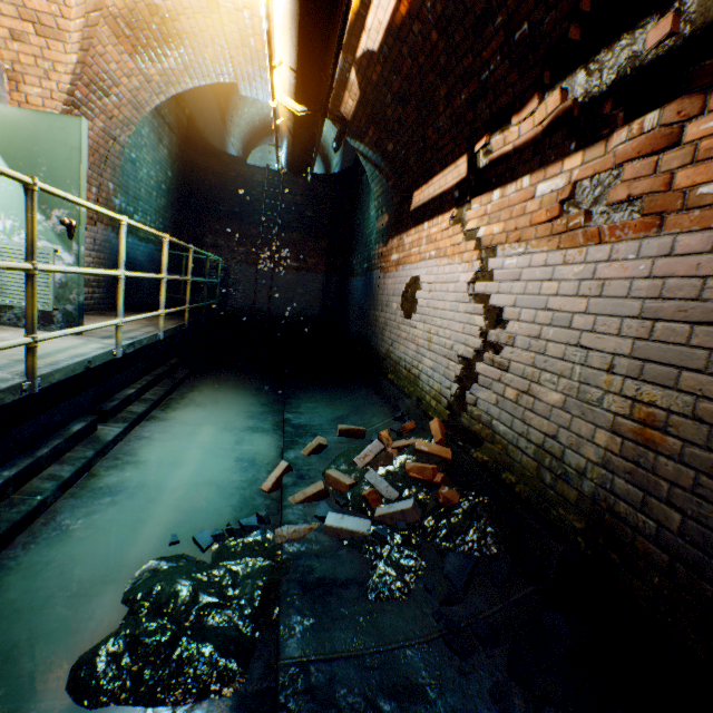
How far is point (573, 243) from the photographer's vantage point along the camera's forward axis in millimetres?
2072

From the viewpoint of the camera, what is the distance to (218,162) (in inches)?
386

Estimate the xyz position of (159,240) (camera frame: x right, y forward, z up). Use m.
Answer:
(-4.52, 8.20, 2.68)

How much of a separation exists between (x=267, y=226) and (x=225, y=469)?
8.53m

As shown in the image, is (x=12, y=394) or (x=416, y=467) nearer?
(x=12, y=394)

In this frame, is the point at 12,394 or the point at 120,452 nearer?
the point at 12,394

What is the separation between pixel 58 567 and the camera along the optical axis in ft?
6.93

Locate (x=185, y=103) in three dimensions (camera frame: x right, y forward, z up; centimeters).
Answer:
(-428, 891, 634)

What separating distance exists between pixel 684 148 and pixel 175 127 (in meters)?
10.0

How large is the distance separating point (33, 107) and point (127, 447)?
377 centimetres

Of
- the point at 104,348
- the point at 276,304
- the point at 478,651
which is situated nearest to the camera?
the point at 478,651

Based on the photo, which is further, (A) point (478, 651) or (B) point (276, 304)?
(B) point (276, 304)

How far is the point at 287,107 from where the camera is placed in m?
3.50

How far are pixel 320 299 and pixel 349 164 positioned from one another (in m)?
5.09

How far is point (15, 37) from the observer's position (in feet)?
11.5

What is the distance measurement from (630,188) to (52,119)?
15.6 feet

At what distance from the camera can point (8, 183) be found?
11.5 feet

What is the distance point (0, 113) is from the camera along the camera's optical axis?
3.40 metres

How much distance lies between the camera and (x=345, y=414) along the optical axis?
482 cm

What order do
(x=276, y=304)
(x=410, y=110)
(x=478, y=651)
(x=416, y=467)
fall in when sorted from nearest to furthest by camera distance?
(x=478, y=651), (x=416, y=467), (x=410, y=110), (x=276, y=304)

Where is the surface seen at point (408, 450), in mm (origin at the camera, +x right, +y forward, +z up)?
(463, 3186, -841)

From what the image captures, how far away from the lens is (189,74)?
5199mm

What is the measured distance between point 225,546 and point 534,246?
2921 mm
